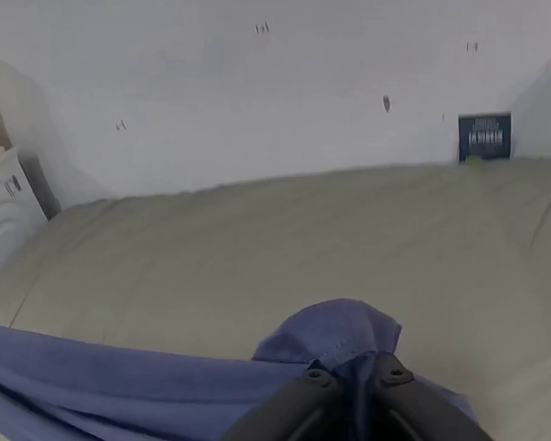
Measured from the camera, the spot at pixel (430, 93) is 92.3 cm away.
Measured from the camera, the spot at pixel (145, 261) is 89.9 cm away.
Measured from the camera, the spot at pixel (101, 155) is 136.7 cm away.
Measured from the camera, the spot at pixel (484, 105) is 89.0 cm away.
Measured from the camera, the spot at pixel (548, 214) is 59.8 cm away.
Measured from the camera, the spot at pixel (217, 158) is 123.4 cm away.
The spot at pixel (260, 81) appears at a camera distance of 104.3 cm.
